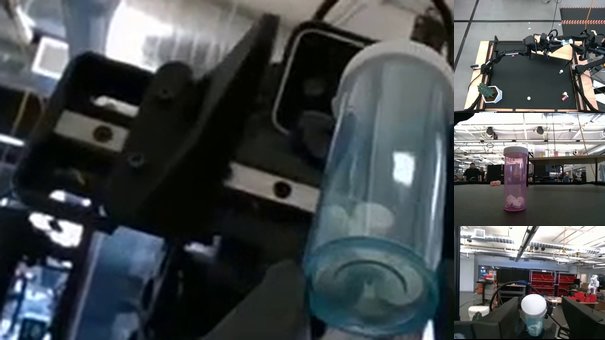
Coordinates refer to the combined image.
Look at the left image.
nearer the camera? point (x=246, y=273) or the teal bottle at (x=376, y=190)
a) point (x=246, y=273)
b) the teal bottle at (x=376, y=190)
b
From this vantage point, how far off is point (x=100, y=118)?
a) 42 cm
b) 22 cm
c) 79 cm
b
Is point (x=91, y=14) or is point (x=385, y=325) the farther one from the camera?
a) point (x=91, y=14)
b) point (x=385, y=325)
a
Give an estimate of the distance between point (x=286, y=106) and the teal bottle at (x=376, y=190).
a) 9 cm
b) 14 cm
c) 5 cm
b
